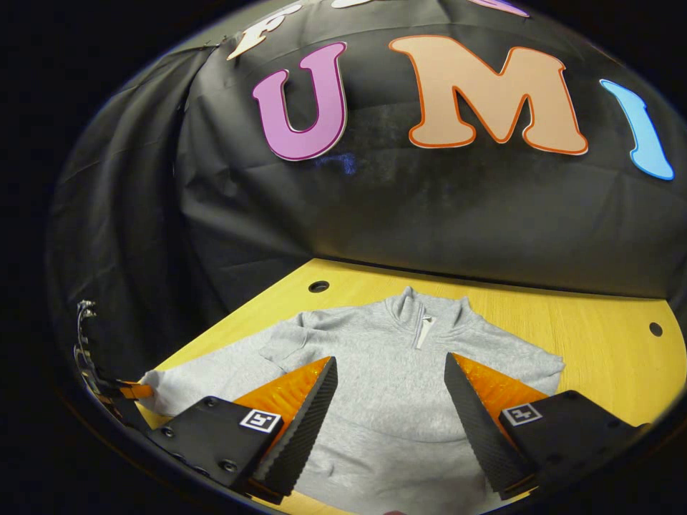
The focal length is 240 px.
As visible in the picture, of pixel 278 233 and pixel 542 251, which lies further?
pixel 278 233

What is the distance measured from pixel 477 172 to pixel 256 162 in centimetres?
51.4

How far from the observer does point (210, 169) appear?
1.801 ft

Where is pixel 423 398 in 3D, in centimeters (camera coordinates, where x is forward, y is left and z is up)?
(22.5, -9.1, -20.3)

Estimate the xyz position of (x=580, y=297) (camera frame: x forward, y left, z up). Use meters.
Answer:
(0.303, -0.526, -0.102)

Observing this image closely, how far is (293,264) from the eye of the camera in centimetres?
70.5

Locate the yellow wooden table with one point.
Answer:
(593, 336)

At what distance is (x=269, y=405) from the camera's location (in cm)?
8.4

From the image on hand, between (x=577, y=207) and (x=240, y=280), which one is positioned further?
(x=240, y=280)

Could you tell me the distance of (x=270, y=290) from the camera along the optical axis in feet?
1.978

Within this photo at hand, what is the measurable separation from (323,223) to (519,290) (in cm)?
50.7

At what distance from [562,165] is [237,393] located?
0.703 m

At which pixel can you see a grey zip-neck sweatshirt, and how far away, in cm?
(386,357), 30.7 cm

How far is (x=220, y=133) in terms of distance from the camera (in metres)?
0.481

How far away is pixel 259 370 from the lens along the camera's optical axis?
12.73 inches

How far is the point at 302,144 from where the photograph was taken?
0.460 metres

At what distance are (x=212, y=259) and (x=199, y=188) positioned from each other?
294mm

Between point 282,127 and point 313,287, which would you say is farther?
point 313,287

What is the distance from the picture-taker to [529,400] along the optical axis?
5.7cm
